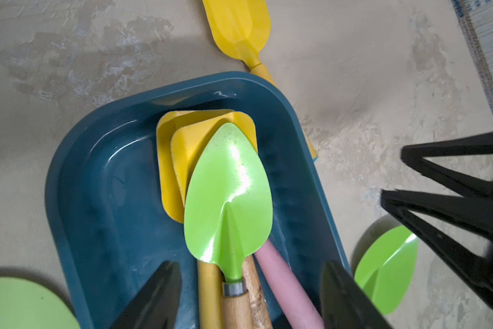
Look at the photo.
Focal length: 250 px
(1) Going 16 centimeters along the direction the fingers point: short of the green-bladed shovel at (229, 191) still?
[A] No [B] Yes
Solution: A
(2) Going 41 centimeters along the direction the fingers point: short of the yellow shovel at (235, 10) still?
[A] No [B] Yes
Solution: A
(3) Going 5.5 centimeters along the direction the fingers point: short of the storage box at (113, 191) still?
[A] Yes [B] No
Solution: A
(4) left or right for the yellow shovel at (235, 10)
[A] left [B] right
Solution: A
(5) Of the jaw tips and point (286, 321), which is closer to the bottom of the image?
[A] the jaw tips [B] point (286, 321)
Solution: B
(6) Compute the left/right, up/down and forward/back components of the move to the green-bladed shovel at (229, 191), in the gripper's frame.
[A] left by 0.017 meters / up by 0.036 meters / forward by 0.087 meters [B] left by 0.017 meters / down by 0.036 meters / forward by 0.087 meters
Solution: B
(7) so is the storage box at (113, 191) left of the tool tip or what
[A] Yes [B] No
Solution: A
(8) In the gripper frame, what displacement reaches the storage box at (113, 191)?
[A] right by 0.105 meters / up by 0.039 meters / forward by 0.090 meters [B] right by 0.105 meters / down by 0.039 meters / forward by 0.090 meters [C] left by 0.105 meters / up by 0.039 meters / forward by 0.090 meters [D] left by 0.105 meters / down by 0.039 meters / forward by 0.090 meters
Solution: D
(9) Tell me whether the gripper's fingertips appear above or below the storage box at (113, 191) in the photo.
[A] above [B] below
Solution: B
